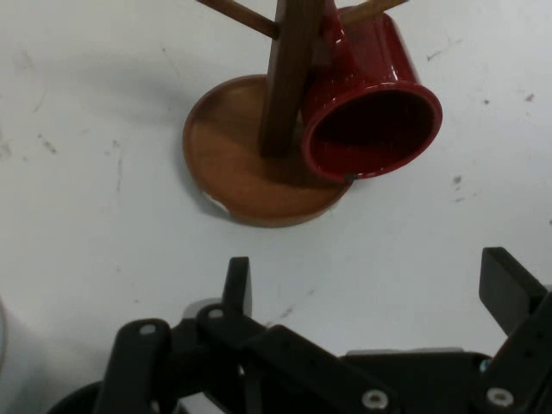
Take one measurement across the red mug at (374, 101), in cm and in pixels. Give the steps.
True span: about 11.9 cm
Opposite edges: (357, 179), (393, 21)
Span in pixels = sqrt((393 - 357)^2 + (179 - 21)^2) = 162 px
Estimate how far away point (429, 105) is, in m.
0.356
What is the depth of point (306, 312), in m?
0.397
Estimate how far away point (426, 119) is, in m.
0.381
